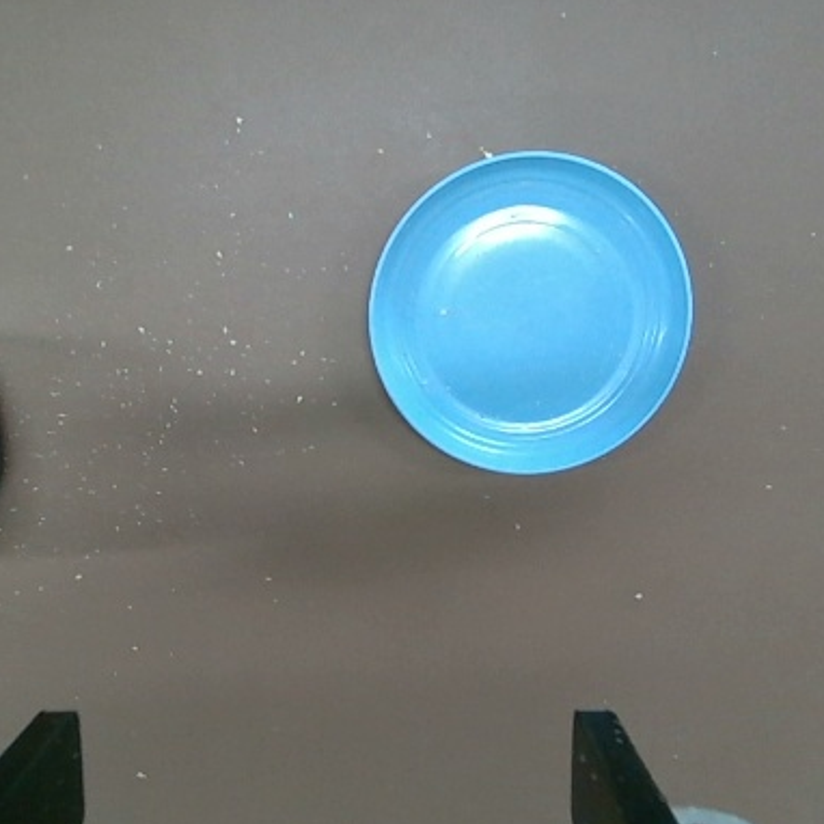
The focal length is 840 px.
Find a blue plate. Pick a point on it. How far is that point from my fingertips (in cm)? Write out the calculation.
Where the fingertips would meet: at (330, 730), depth ≈ 16.4 cm
Blue plate: at (531, 296), depth ≈ 52.9 cm
Forward = object depth - fingertip depth = 52.9 - 16.4 = 36.5 cm
Right of the fingertips ≈ 10.4 cm
Down from the fingertips ≈ -13.7 cm
Distance = √(forward² + right² + down²) = √(36.5² + 10.4² + (-13.7)²) = 40.3 cm
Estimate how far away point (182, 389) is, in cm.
54.8
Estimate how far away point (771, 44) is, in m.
0.506
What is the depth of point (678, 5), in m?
0.502
